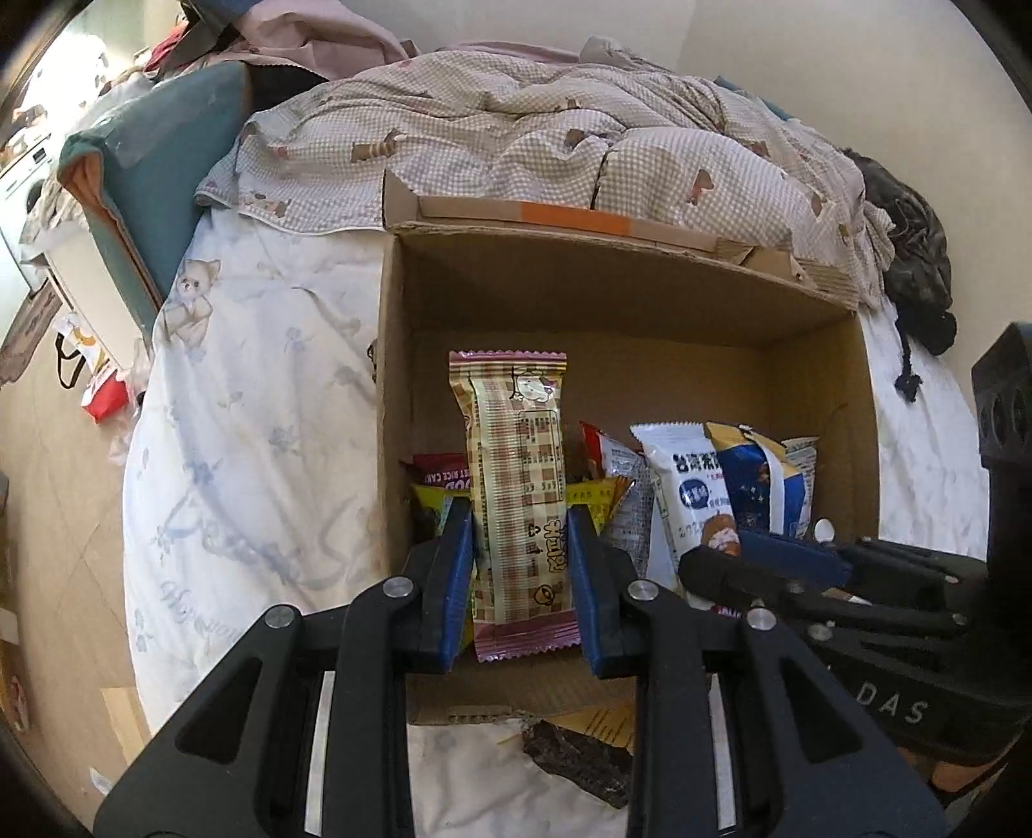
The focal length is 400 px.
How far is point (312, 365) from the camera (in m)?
0.276
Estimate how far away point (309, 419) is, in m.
0.252
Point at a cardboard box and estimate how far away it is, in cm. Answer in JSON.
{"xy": [668, 324], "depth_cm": 23.1}
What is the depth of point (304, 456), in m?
0.238
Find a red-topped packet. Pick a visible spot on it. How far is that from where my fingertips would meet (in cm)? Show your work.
Where the fingertips would meet: pixel (517, 517), depth ≈ 13.1 cm
Red-topped packet: pixel (507, 394), depth ≈ 11.9 cm
Ahead = object depth - fingertip depth = 11.9 - 13.1 = -1.2 cm
Right of the fingertips ≈ -0.3 cm
Down from the fingertips ≈ -4.1 cm
Distance = sqrt(ahead^2 + right^2 + down^2) = sqrt((-1.2)^2 + (-0.3)^2 + (-4.1)^2) = 4.3 cm
